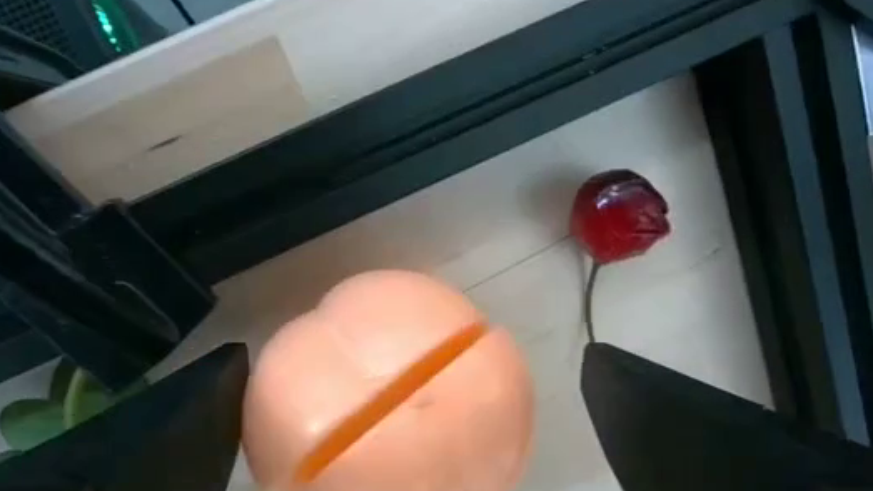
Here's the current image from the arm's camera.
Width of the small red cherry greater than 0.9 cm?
Yes.

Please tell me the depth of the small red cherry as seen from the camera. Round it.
Around 12 cm.

